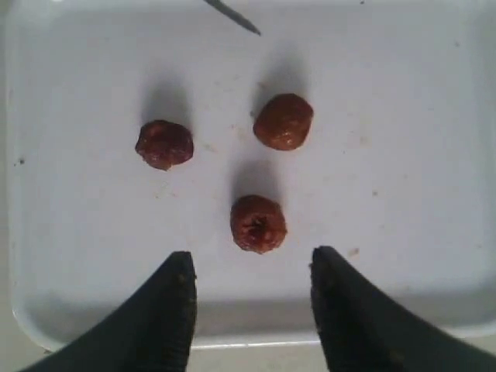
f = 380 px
Determine the left-right offset of the tray near <390, 182> from the fingertips.
Right: 75 millimeters

